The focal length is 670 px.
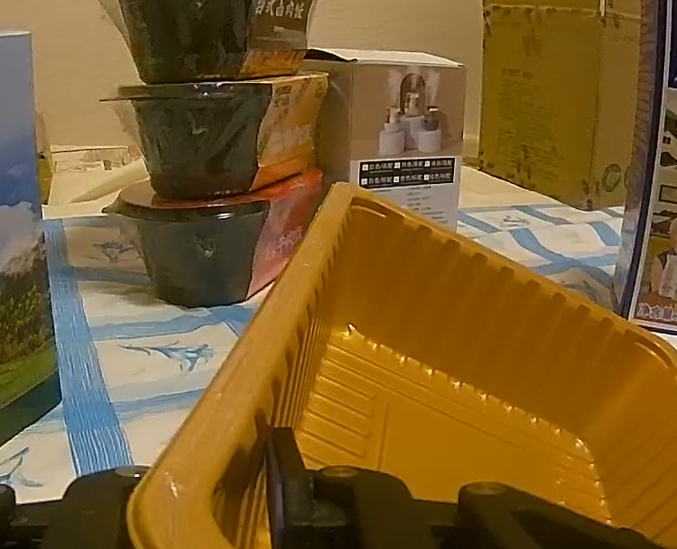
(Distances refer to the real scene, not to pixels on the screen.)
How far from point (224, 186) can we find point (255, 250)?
0.053 meters

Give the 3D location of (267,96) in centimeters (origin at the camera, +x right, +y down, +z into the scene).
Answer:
(-4.8, -12.6, 46.0)

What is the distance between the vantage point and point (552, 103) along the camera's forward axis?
89.1 centimetres

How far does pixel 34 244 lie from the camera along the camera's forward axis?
0.301 metres

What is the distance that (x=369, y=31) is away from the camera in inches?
47.13

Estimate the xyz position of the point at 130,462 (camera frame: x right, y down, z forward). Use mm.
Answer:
(-96, 89, 298)

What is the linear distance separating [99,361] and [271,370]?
10.55 inches

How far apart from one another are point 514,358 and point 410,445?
0.094 m

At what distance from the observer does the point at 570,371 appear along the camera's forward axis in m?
0.337

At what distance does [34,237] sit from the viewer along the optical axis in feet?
0.986

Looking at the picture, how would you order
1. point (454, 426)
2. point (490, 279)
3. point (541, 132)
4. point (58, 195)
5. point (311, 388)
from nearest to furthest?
point (311, 388) < point (454, 426) < point (490, 279) < point (58, 195) < point (541, 132)

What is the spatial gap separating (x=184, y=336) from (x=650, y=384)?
0.949 feet

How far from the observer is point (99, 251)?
57.3 cm

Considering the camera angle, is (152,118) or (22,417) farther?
(152,118)

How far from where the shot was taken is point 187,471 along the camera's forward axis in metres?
0.112

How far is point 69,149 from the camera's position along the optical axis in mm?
1005

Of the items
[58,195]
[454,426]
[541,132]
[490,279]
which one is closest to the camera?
[454,426]

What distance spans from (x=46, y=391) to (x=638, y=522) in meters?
0.297

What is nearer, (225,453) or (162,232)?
(225,453)

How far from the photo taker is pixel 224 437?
12.6 centimetres

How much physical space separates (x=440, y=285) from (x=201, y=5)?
245 millimetres

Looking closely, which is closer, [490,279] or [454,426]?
[454,426]

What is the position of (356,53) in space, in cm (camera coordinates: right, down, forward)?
(2.0, -20.1, 59.4)
